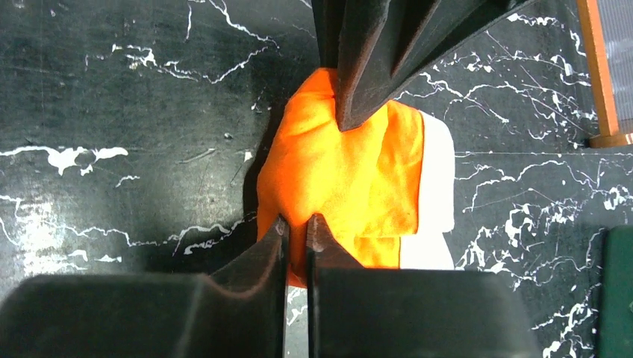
| gripper tip distance to the orange cloth at (343,175) | 2.9cm |
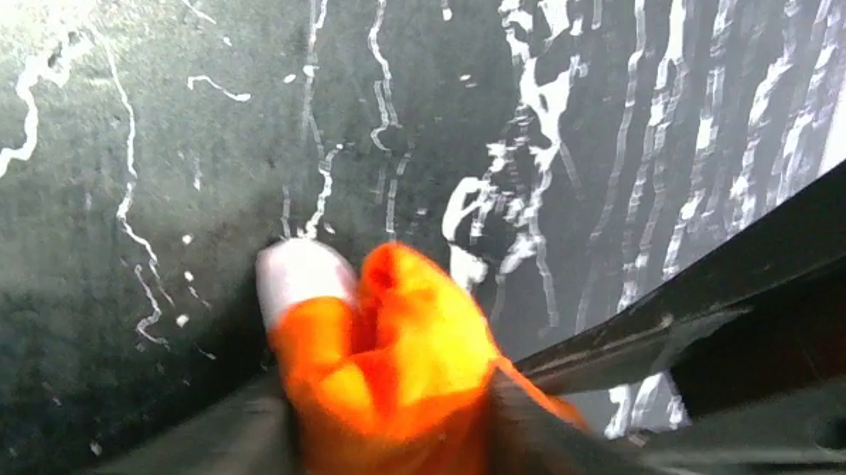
| gripper tip distance to the bright orange cloth garment at (389,356) | 3.6cm |
